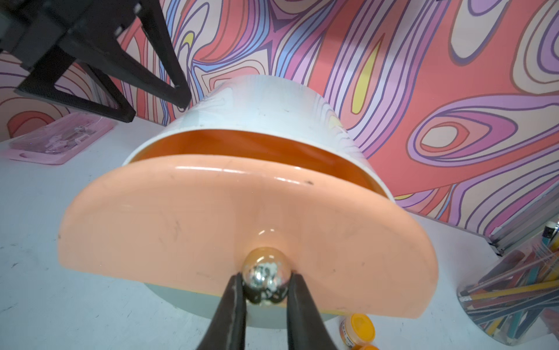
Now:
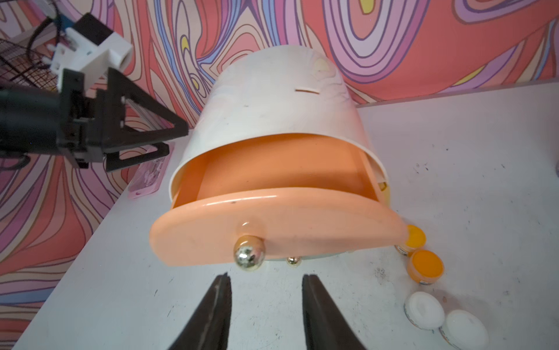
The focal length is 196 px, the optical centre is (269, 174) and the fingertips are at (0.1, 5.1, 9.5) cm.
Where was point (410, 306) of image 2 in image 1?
out of view
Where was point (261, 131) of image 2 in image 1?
[306, 138]
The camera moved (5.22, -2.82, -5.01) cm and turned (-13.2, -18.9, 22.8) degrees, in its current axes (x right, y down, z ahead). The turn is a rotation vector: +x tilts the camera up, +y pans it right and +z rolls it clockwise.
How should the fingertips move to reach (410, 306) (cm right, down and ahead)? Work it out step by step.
Match in image 1: out of view, so can't triangulate
Depth ≈ 22.9 cm
Right of the camera ≈ 16.5 cm
Down from the camera ≈ 14.4 cm
From the fingertips = (right, down, depth) − fingertips = (16.5, 14.4, 22.9) − (0.1, 5.1, 9.5) = (16.4, 9.3, 13.4) cm
Would the fingertips close on that exact spot? no
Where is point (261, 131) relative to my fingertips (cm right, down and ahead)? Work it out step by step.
Match in image 1: (306, 138)
Lens distortion: small
With the camera's turn undone = (306, 138) rotated by (13.2, 18.9, -22.8) degrees = (354, 53)
Disparity in x = 354 − 261 = 93 px
Pixels from centre = 354 − 269 = 85 px
Depth = (focal length × move right − pixels from centre × move ahead) / disparity = (196 × 5.22 − 85 × (-5.01)) / 93 = (1023.12 − (-425.85)) / 93 = 1448.97 / 93 = 15.6 cm
Right of the camera ≈ -0.7 cm
Down from the camera ≈ -3.2 cm
From the fingertips = (right, down, depth) − fingertips = (-0.7, -3.2, 15.6) − (0.1, 5.1, 9.5) = (-0.8, -8.3, 6.1) cm
Would the fingertips close on that exact spot? no
